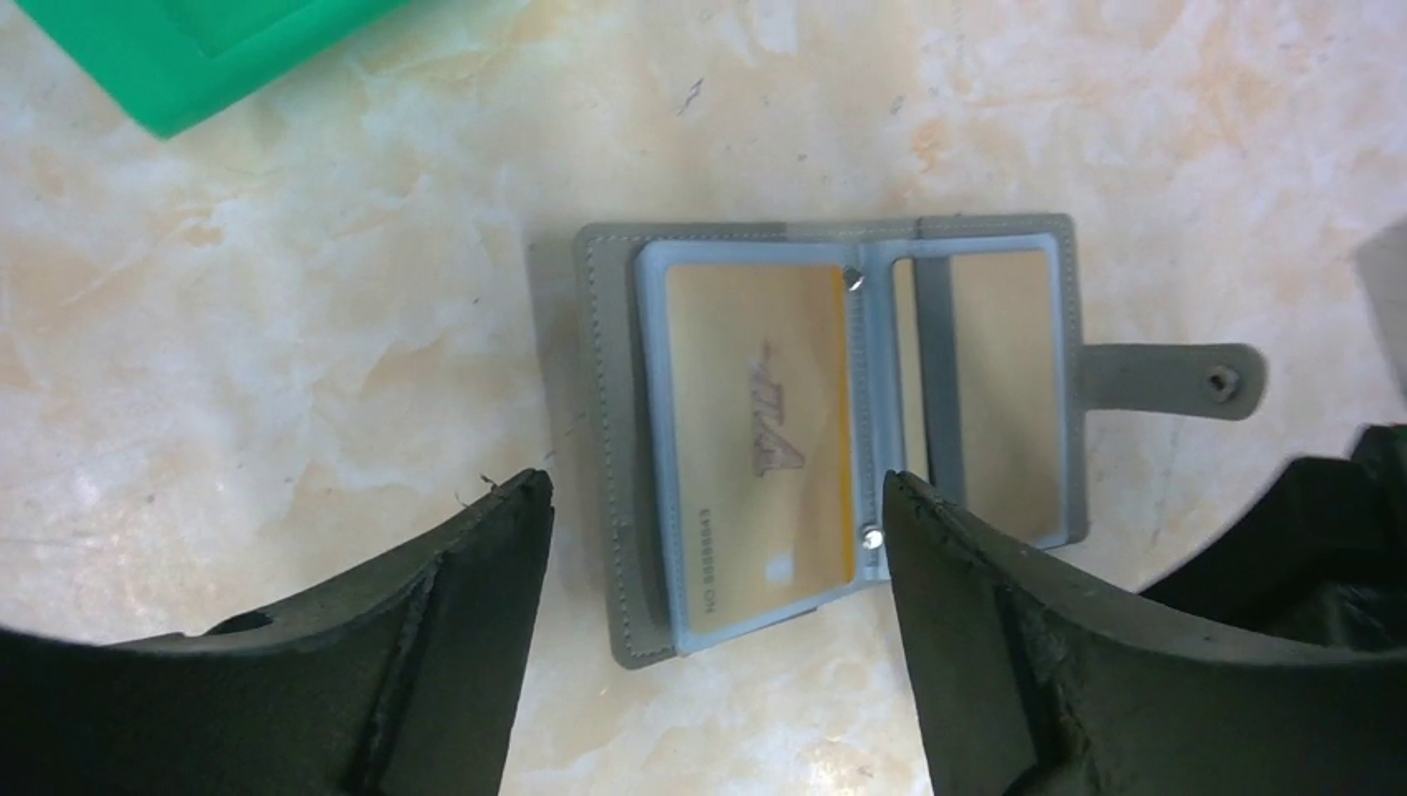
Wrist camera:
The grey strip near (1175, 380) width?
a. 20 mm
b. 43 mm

a.

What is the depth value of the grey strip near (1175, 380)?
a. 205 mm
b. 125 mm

a.

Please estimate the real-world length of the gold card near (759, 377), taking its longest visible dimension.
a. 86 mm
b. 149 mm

a.

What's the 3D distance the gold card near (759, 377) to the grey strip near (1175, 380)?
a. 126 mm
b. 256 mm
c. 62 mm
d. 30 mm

a.

